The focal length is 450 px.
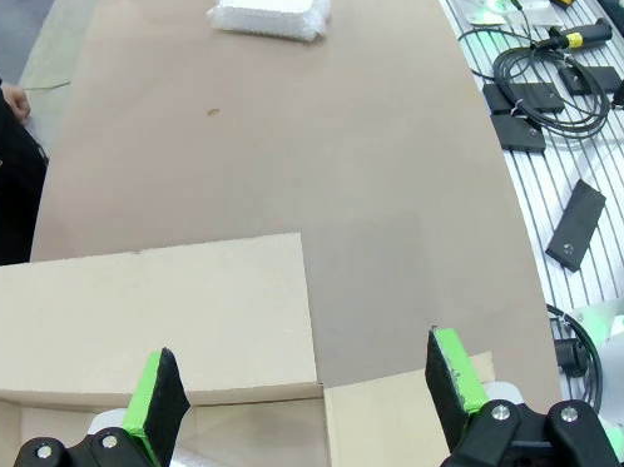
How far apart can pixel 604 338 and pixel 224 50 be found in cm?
69.1

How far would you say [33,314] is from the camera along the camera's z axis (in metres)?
0.35

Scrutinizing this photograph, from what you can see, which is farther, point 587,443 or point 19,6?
point 19,6

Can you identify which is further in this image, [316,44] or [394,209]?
[316,44]

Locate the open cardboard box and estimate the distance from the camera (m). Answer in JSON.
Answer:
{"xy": [133, 318], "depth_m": 0.343}

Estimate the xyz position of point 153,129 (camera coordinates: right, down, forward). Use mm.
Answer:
(-209, -138, 565)

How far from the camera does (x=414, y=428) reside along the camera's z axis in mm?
292

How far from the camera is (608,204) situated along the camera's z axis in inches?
25.39

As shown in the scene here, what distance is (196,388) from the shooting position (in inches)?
12.69

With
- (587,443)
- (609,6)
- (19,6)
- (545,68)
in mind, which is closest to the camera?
(587,443)

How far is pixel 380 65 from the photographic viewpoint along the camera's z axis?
591 millimetres

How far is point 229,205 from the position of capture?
1.677ft

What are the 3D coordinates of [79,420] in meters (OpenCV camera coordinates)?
(-0.242, 0.199, 0.406)

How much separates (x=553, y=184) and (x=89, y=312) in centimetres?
68.0

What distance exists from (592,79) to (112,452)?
0.93 meters

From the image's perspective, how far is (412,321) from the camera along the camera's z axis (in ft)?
1.47

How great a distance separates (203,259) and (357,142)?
0.26 m

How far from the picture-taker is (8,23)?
2091mm
